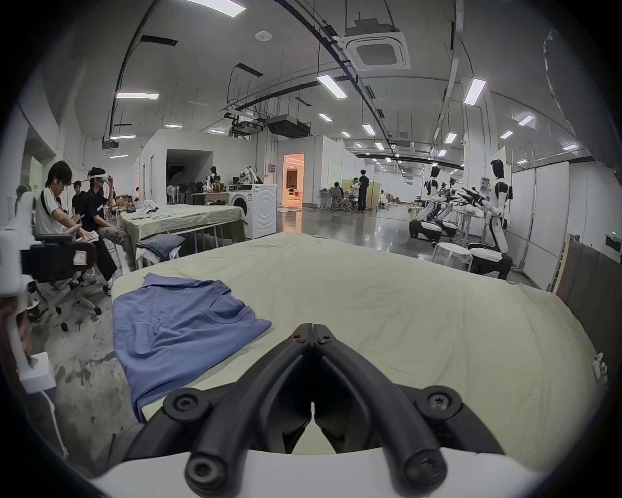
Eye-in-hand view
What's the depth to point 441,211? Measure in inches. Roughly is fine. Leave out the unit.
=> 161
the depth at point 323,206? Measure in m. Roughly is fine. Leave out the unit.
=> 7.36
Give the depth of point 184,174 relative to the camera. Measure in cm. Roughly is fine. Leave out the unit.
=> 626
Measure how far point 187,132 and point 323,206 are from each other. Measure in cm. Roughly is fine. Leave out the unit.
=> 600
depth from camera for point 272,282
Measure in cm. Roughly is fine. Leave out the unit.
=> 60
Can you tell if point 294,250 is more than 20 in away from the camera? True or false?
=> True
